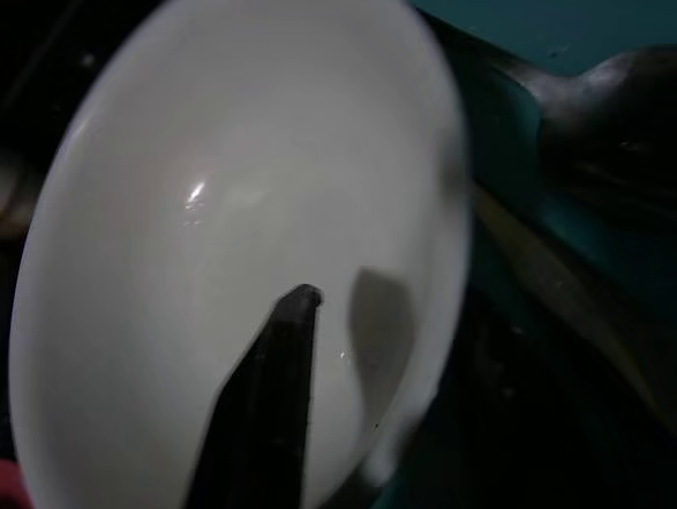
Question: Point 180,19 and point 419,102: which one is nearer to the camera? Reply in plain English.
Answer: Point 419,102 is nearer.

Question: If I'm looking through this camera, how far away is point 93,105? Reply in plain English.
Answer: I'd say 150 millimeters.

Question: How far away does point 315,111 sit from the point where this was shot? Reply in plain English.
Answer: Point 315,111 sits about 138 millimeters away.

